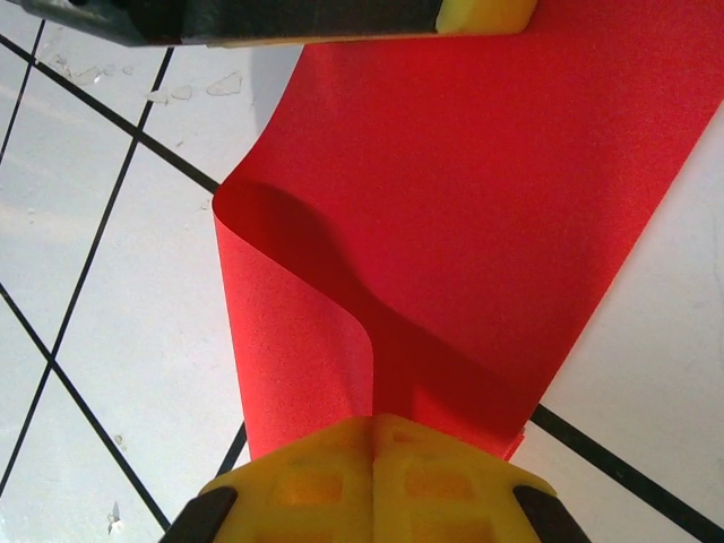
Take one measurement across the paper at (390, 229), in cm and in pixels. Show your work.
Physical size ≈ 10.4 cm
Opposite edges: (216, 229), (643, 229)
Size in the image = 643 − 216 = 427 px
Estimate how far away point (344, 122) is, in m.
0.112
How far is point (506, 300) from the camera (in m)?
0.090
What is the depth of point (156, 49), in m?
0.159
